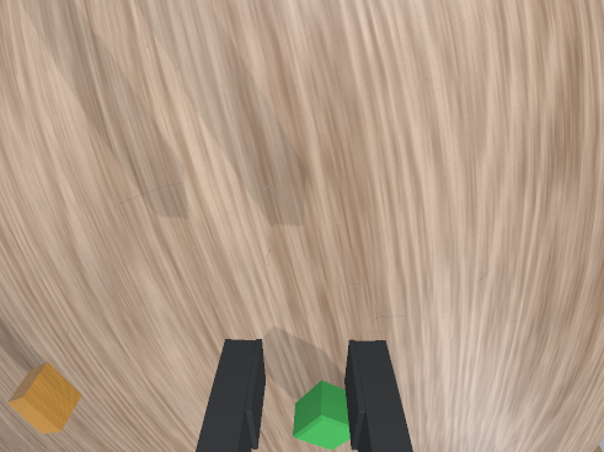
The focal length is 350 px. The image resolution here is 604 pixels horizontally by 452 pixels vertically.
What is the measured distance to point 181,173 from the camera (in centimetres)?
11.7

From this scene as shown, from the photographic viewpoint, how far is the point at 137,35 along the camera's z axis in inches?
3.81

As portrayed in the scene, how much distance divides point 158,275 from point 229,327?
0.123 ft

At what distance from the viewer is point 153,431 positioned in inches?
7.62

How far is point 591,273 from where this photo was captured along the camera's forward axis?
4.97 inches

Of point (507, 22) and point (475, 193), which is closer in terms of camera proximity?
point (507, 22)

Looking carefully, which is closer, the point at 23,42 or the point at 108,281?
the point at 23,42

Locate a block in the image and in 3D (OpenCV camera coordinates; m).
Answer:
[44,399], at (-0.156, 0.104, 0.157)

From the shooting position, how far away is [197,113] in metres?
0.108

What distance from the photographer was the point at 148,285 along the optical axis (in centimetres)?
13.9

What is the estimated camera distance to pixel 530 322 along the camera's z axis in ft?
0.456

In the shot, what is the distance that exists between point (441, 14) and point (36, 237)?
186 mm

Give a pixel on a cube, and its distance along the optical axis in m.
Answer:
[322, 416], 0.137 m

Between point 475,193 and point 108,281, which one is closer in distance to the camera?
point 475,193

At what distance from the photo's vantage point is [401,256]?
127 mm

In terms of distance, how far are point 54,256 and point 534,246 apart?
0.209m

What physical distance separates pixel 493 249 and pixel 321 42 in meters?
0.098

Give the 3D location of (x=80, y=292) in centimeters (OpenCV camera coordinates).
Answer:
(-10.6, 3.1, 14.5)

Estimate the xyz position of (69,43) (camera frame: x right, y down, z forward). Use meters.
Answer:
(-0.084, -0.066, 0.097)
